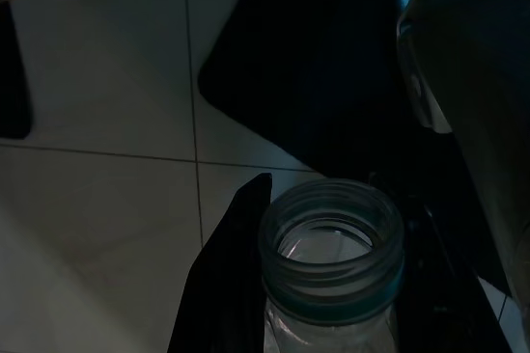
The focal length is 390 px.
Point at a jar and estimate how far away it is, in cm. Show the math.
Pixel: (338, 318)
Edge pixels: (263, 275), (402, 275)
Span in pixels = 402 − 263 = 139 px
Actual span ≈ 2.5 cm
Distance from the camera = focal length × actual span ÷ span in pixels = 390 × 2.5 ÷ 139 = 7.0 cm
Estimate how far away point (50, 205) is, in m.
0.816
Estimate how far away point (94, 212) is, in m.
0.810
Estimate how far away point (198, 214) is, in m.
0.767
